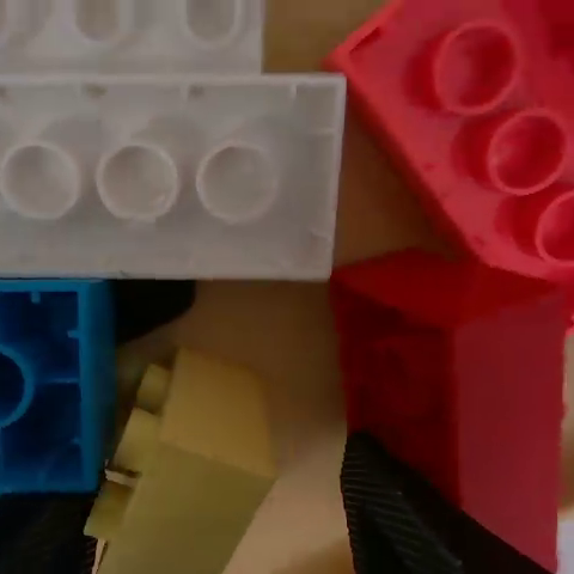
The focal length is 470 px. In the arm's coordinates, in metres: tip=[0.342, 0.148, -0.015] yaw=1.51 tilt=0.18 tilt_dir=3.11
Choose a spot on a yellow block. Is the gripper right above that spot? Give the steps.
Yellow block: at (200, 468)
Spot straight below the gripper: (225, 460)
Gap right in the picture ≈ -0.004 m
Gap up in the picture ≈ 0.015 m
Picture right, in the arm's axes = (cos(yaw), sin(yaw)) = (cos(1.51), sin(1.51)) = (0.061, 0.998)
Picture up, in the arm's axes = (-sin(yaw), cos(yaw)) = (-0.998, 0.061)
Move = gap right × picture right + gap up × picture up = -0.004 × (0.061, 0.998) + 0.015 × (-0.998, 0.061) = (-0.015, -0.003) m
Target = tip + move = (0.342, 0.148) + (-0.015, -0.003) = (0.327, 0.145) m
Length of the move = √((-0.015)² + (-0.003)²) = 0.015 m
Lined up (within 0.02 m)? 0.015 < 0.02, so yes
